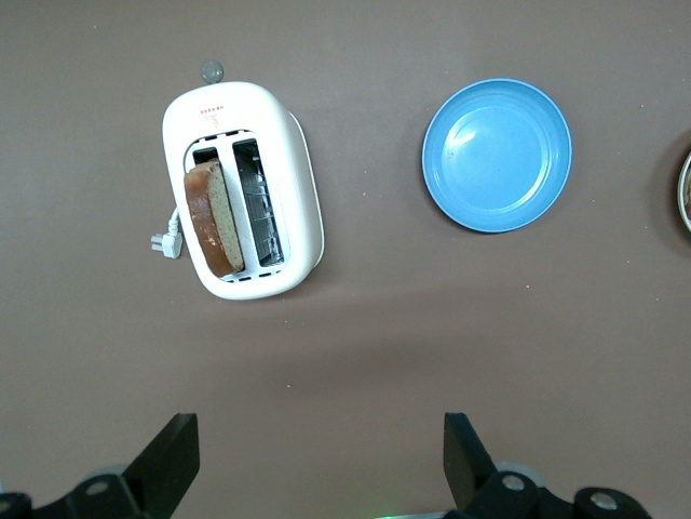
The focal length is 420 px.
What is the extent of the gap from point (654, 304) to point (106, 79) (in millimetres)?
835

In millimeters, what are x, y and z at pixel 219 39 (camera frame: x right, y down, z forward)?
(-172, -299, 553)

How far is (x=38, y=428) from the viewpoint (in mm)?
644

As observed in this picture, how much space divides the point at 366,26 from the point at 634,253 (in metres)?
0.49

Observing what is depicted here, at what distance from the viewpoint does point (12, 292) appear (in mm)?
610

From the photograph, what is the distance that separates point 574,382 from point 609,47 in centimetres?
47.0

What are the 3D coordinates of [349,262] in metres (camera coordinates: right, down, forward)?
(0.000, -0.003, 0.598)

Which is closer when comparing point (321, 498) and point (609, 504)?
point (609, 504)

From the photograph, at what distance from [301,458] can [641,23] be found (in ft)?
2.54

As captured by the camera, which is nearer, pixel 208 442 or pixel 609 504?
pixel 609 504

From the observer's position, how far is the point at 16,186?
0.59 m

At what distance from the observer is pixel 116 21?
0.55 m

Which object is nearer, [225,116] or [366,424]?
[225,116]

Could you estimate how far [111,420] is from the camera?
640 mm

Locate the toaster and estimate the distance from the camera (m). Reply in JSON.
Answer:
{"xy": [288, 162], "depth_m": 0.427}

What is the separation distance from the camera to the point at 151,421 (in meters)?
0.64

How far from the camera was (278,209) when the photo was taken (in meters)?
0.43

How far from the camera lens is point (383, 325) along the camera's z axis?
612 mm
